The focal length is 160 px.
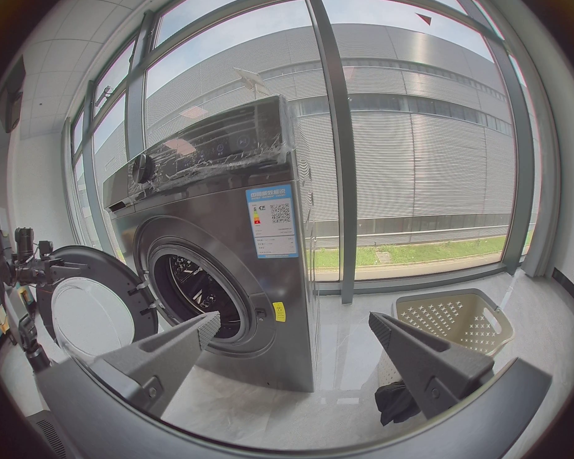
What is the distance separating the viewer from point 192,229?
0.888ft

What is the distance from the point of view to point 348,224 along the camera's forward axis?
0.724 meters

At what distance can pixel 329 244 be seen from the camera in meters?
0.895

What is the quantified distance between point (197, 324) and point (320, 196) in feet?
2.670

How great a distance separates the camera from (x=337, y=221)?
84.5 cm

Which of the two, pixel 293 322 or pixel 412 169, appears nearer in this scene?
pixel 293 322

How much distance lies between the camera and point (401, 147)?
0.631 meters

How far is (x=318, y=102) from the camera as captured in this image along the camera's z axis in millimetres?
682

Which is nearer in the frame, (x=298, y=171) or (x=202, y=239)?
(x=298, y=171)

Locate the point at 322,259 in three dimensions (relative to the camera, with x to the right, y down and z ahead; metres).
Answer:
(0.215, 0.183, 0.947)

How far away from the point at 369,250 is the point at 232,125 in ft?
2.988

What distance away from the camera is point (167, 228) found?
0.946 ft

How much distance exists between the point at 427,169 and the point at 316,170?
1.940ft

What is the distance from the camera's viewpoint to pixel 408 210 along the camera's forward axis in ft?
2.422

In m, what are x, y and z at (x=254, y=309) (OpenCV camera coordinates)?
(-0.069, 0.167, 0.313)

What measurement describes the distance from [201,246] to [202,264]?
3.9cm

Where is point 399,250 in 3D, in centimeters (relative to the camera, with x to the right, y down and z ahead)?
(67.0, 12.2, 83.1)

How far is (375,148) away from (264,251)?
748 millimetres

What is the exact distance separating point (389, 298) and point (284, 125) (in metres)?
1.051

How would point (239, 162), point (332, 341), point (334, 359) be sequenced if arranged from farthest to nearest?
point (332, 341) → point (334, 359) → point (239, 162)

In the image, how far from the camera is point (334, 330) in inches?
27.64

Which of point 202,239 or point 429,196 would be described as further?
point 429,196

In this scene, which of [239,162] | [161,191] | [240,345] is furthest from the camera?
[240,345]
